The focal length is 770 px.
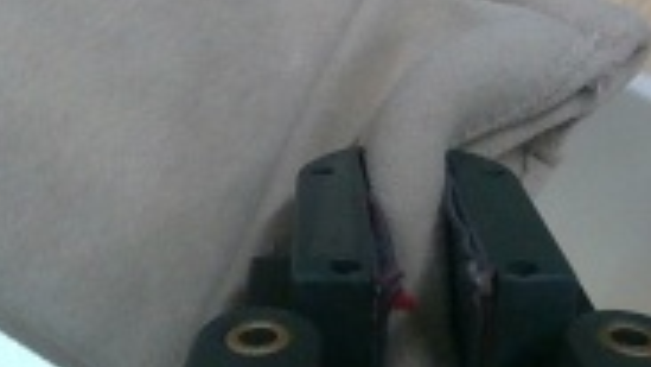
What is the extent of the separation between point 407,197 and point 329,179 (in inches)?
0.41

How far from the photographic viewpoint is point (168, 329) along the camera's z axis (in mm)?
118

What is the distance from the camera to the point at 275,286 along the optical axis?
0.293 feet

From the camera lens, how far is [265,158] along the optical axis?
0.133 meters

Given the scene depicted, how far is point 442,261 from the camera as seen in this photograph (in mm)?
95

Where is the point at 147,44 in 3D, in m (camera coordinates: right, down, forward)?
(-0.030, -0.023, 0.131)

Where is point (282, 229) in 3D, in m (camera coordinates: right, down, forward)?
(-0.007, 0.008, 0.127)

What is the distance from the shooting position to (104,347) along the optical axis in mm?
114

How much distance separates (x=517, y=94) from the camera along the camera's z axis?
13.2 cm

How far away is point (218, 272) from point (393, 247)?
0.039 metres

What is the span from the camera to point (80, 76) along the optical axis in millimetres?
122

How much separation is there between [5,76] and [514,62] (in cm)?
8.2

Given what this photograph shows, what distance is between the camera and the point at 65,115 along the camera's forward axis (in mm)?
118

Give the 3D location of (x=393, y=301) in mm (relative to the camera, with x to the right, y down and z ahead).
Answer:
(8, 14, 90)

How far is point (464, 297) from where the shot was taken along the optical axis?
0.276 ft

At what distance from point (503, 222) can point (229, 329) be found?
0.034m

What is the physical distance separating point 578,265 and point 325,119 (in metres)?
0.177
